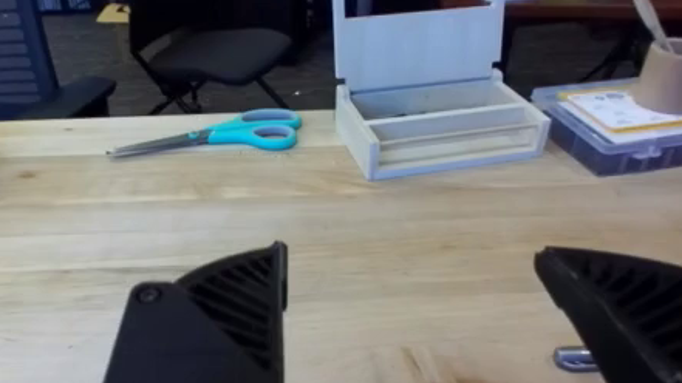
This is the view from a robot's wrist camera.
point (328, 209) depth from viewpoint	49.4 cm.
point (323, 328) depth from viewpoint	38.3 cm.
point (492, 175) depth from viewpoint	55.2 cm.
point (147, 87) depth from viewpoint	270.2 cm.
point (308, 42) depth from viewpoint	332.6 cm.
